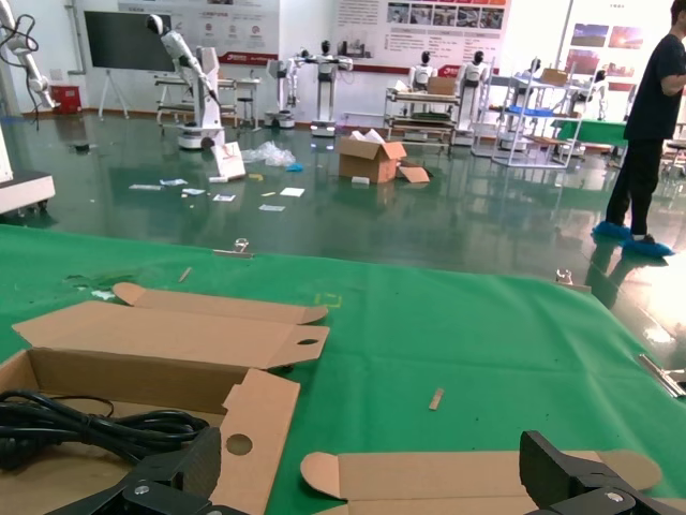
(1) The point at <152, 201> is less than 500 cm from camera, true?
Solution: Yes
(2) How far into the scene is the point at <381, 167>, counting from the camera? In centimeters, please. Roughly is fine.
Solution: 407 cm
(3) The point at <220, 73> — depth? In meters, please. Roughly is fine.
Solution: 5.56 m
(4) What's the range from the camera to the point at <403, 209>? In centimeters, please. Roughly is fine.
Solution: 350 cm
